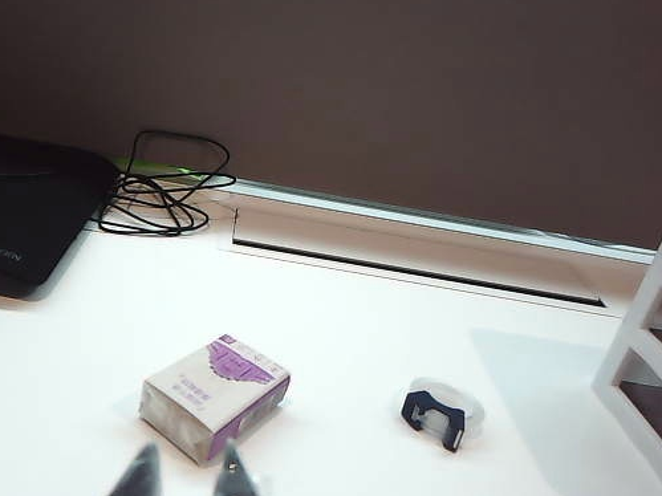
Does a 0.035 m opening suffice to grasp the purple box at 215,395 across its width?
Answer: nope
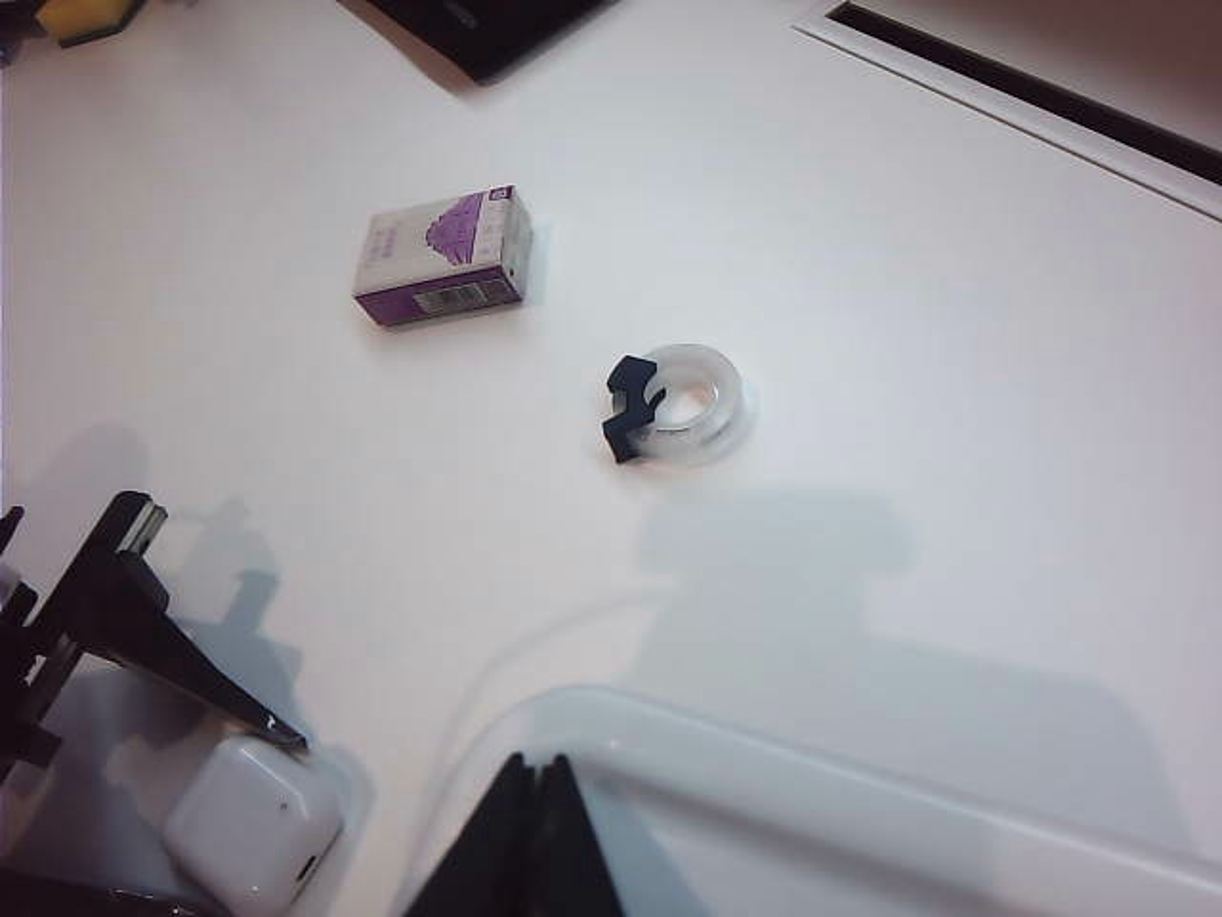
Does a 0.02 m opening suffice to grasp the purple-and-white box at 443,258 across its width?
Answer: nope
